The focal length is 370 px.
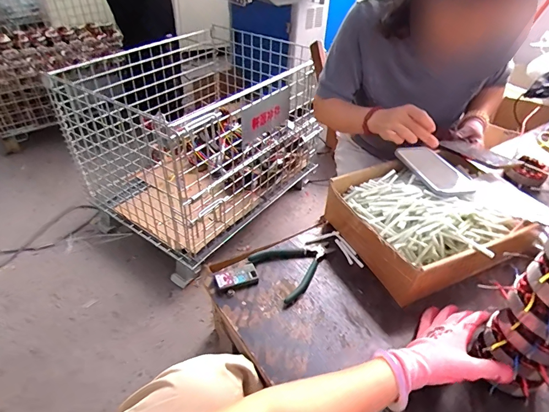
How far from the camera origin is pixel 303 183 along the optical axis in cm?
171.4

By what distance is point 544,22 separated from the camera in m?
1.63

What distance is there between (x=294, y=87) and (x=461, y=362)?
1032 mm

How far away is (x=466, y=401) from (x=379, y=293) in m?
0.18

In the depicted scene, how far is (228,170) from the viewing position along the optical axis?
1.17 m

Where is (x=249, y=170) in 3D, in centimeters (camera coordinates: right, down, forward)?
(-8.5, -12.2, 126.4)

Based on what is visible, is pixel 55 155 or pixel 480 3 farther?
pixel 55 155

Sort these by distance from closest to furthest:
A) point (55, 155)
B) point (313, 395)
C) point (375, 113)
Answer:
point (313, 395) → point (375, 113) → point (55, 155)

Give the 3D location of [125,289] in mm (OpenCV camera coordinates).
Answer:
(-516, 290, 1278)

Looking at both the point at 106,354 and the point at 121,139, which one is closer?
the point at 106,354

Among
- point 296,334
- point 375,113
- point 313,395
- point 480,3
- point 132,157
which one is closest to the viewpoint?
point 313,395

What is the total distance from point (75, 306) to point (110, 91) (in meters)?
0.77

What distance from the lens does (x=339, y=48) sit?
839 millimetres

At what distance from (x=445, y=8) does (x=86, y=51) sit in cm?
217.6

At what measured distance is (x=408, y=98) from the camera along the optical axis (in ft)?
2.82

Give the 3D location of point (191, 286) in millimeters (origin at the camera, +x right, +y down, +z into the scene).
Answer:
(-290, 282, 1294)

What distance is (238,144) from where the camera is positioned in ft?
3.77

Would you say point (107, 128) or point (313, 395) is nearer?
point (313, 395)

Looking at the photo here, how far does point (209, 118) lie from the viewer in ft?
3.23

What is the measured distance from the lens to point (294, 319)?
0.56 metres

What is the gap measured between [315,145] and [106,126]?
2.696ft

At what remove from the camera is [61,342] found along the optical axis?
1150 millimetres

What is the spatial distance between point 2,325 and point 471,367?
1.34 meters
